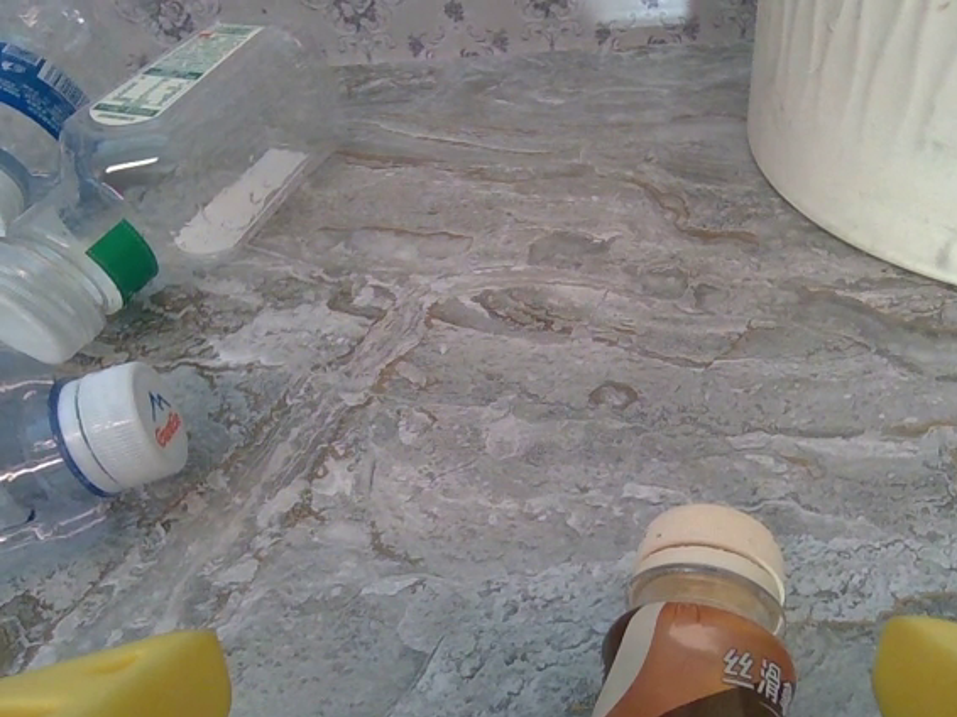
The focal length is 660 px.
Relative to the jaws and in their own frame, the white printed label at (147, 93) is 5.7 inches left, 2.9 inches up and 7.6 inches forward.
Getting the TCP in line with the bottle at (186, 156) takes 5.2 inches left and 2.1 inches up.
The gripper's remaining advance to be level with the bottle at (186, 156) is 7.5 inches.
